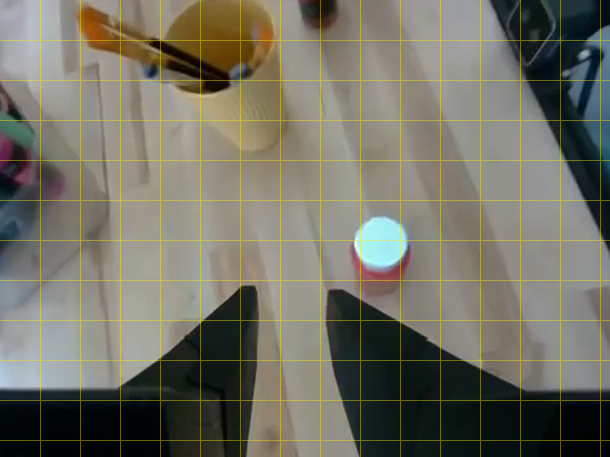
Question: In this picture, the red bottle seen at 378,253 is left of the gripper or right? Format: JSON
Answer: {"result": "right"}

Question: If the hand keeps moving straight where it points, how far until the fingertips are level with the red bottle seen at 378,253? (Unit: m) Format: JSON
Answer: {"result_m": 0.100}

